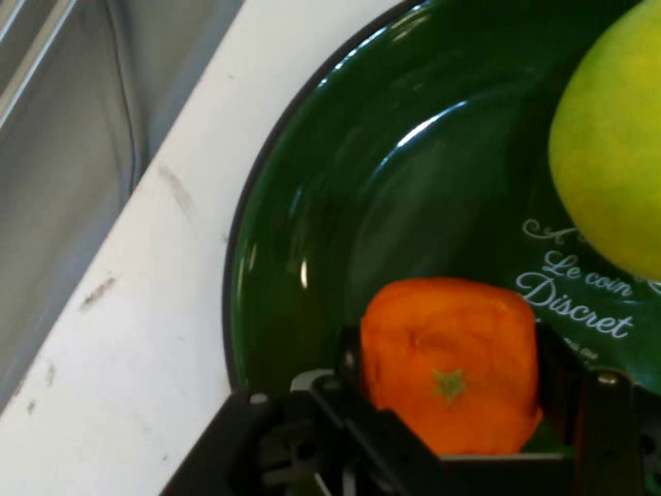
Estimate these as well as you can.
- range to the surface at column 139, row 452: 24.9 centimeters
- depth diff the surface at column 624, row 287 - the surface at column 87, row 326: -4.6 centimeters
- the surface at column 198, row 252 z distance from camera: 25.1 centimeters
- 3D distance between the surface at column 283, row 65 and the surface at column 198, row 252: 8.3 centimeters
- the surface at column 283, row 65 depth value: 25.2 centimeters
